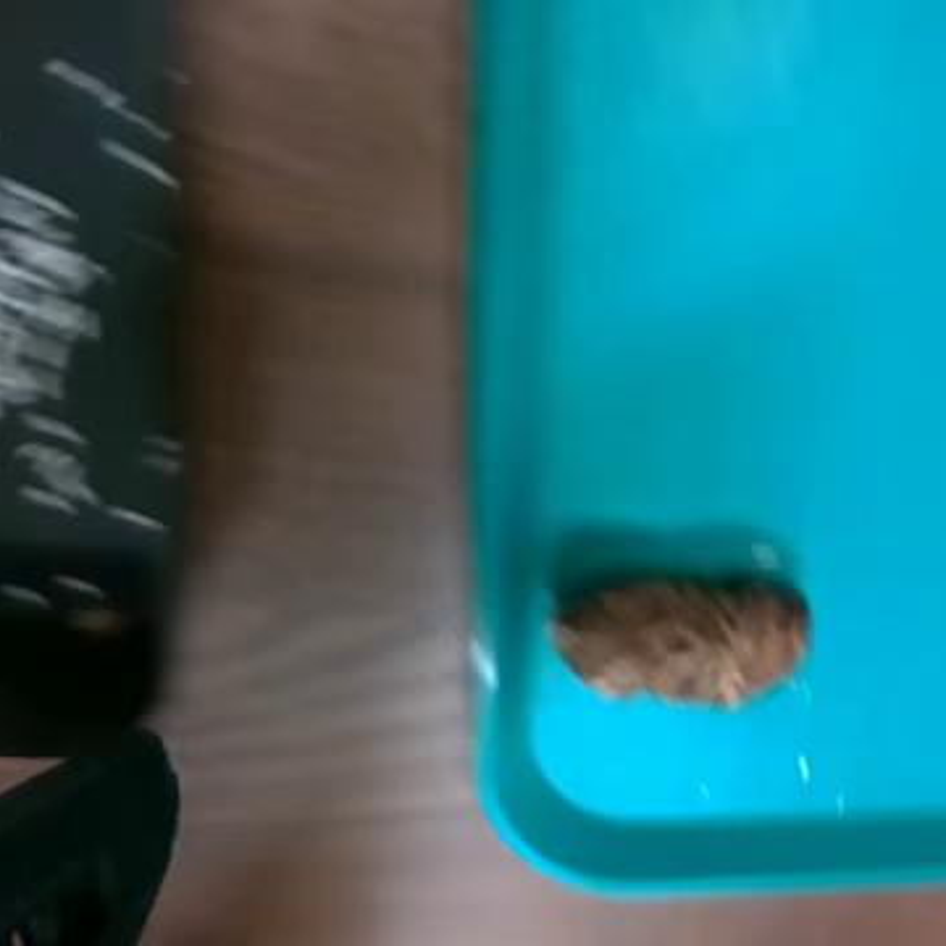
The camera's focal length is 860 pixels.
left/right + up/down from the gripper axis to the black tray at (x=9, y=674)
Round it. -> In the end effector's frame, pointing the fingers straight at the black tray at (x=9, y=674) calls for a shift of 5 inches left and 2 inches down.
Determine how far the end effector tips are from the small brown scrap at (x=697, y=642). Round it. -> I'd put it at 4 inches.
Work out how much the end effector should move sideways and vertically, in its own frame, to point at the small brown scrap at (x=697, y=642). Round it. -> It's 1 inch right and 2 inches down in the gripper's frame.
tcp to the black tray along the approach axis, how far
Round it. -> Roughly 3 inches.
